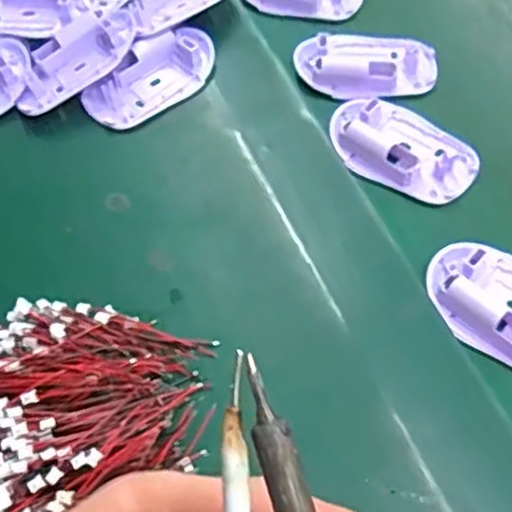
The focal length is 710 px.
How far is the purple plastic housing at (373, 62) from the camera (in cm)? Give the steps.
Edge pixels: (293, 63), (437, 72)
Physical span ≈ 10.1 cm
Span in pixels = √((437 - 293)² + (72 - 63)²) = 144 px
Depth = focal length · physical span / span in pixels = 710 · 10.1 / 144 = 49.8 cm
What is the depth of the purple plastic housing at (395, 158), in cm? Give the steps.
Edge pixels: (330, 120), (474, 180)
Physical span ≈ 10.0 cm
Span in pixels = √((474 - 330)² + (180 - 120)²) = 156 px
Depth = focal length · physical span / span in pixels = 710 · 10.0 / 156 = 45.5 cm
